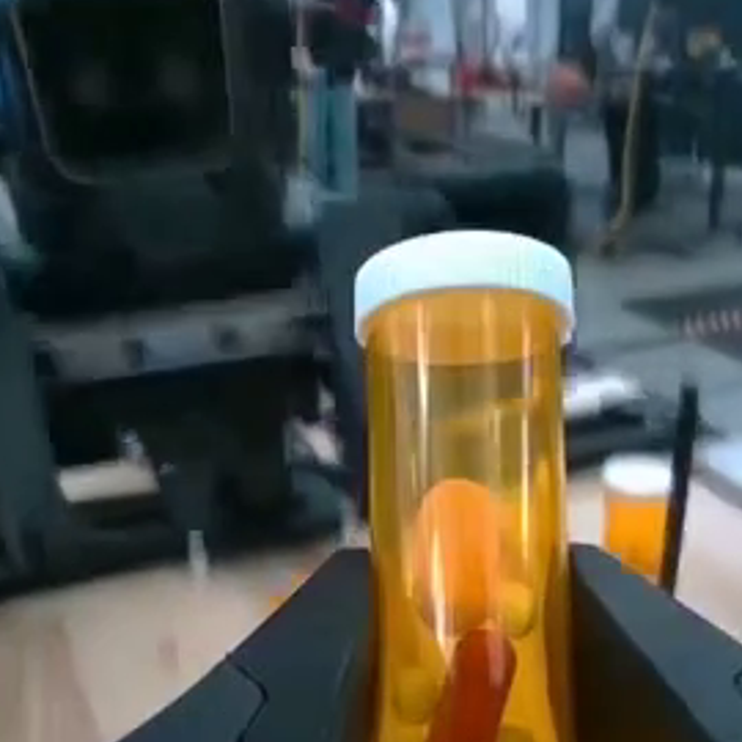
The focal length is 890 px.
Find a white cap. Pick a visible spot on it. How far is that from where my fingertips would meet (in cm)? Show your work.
Where the fingertips would meet: pixel (455, 590), depth ≈ 10.9 cm
White cap: pixel (446, 262), depth ≈ 9.7 cm
Ahead = object depth - fingertip depth = 9.7 - 10.9 = -1.2 cm
Right of the fingertips ≈ -0.2 cm
Down from the fingertips ≈ -3.8 cm
Distance = √(ahead² + right² + down²) = √((-1.2)² + (-0.2)² + (-3.8)²) = 4.0 cm
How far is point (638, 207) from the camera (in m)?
4.775
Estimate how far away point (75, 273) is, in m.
0.198
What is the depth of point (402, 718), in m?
0.090
